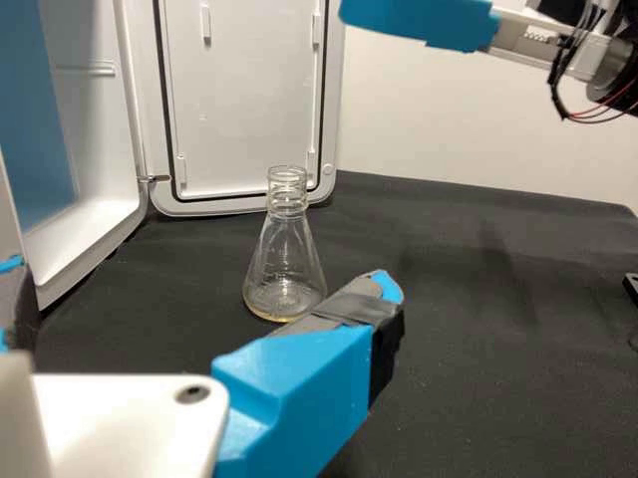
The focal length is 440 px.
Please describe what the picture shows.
A clear glass conical flask stands on a black surface in front of an open white appliance, with blue and grey robotic parts in the foreground and at the top.

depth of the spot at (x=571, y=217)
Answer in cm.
71.5 cm.

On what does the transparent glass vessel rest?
On a black surface.

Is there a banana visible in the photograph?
No, there is not.

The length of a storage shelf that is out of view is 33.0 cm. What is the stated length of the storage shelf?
The stated length of the storage shelf is 33.0 cm.

